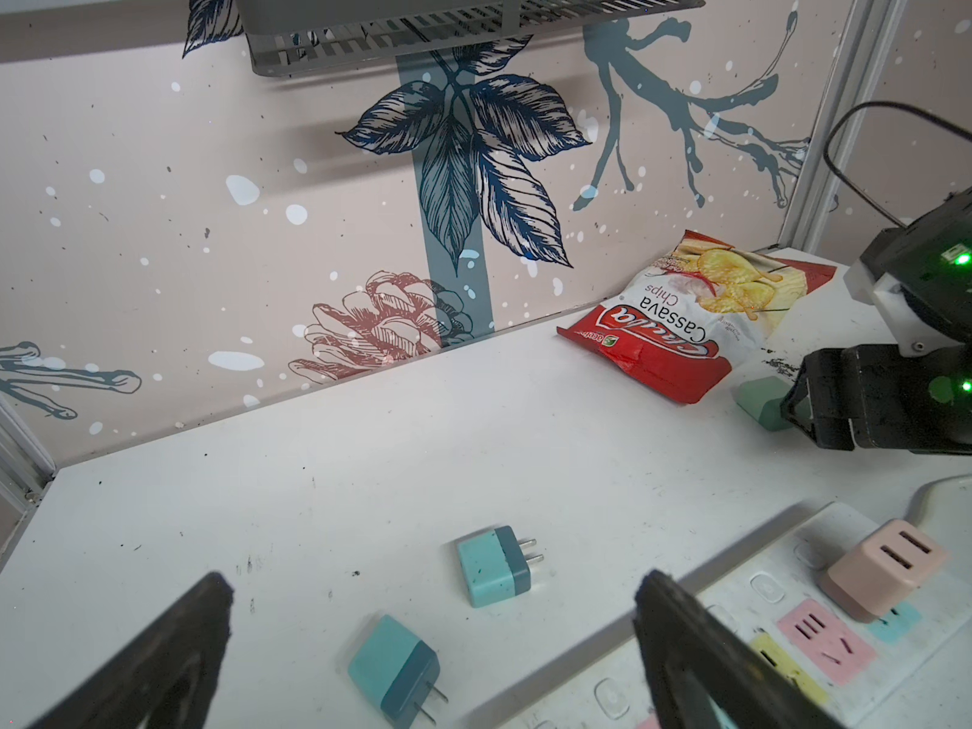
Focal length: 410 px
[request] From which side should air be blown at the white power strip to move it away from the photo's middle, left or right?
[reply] Left
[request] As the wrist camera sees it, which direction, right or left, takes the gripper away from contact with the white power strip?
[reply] Left
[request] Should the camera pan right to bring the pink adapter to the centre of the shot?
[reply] Yes
